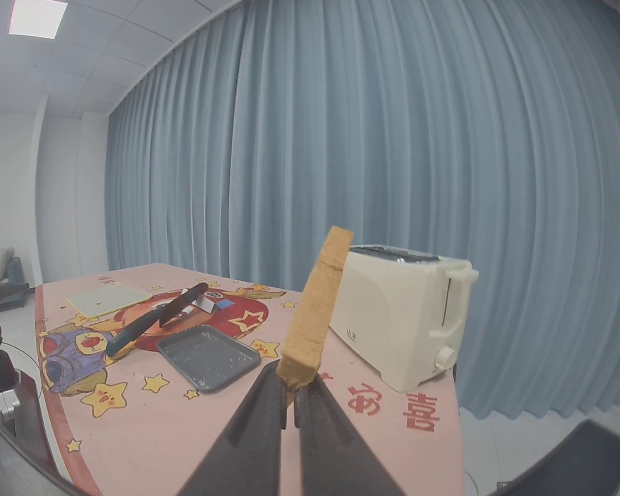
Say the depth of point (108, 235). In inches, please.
Estimated at 99.3 in.
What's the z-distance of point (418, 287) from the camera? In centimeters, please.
That's 22.5 cm.
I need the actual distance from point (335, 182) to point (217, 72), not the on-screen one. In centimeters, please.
I get 135.2 cm.
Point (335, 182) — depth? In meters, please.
The camera is 1.027 m from point (335, 182).
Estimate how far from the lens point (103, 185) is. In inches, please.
Depth: 97.8 in.
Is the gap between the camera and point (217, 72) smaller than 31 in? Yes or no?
no
